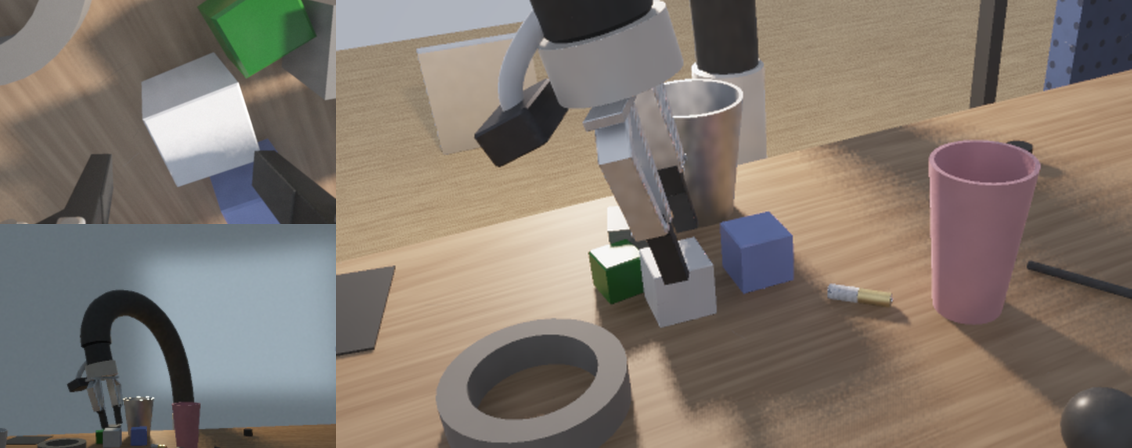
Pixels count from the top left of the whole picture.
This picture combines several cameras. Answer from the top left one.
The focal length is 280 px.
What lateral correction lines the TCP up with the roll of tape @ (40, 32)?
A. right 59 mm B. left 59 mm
B
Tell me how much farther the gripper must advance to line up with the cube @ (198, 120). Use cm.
0.6 cm
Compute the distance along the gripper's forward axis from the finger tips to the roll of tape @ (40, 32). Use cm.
1.6 cm
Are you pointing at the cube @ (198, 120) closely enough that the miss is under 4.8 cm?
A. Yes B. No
A
